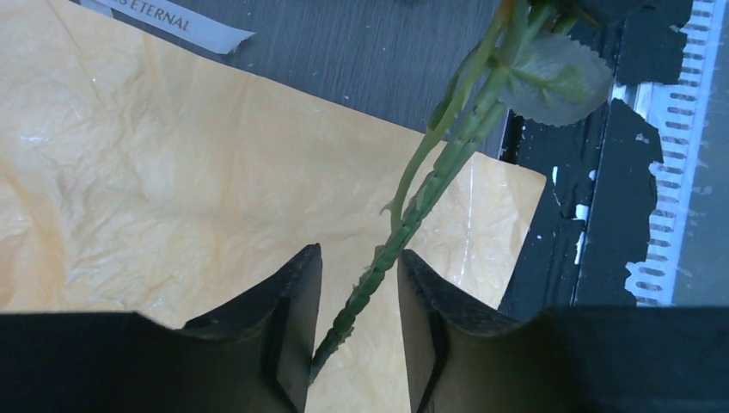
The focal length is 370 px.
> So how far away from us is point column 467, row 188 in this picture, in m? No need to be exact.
approximately 0.29 m
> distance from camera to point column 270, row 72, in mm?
approximately 310 mm
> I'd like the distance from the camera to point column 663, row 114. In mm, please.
approximately 276 mm
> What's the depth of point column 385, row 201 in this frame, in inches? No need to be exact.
approximately 12 in
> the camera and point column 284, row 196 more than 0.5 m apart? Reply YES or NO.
NO
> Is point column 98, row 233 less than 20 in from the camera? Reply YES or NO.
YES
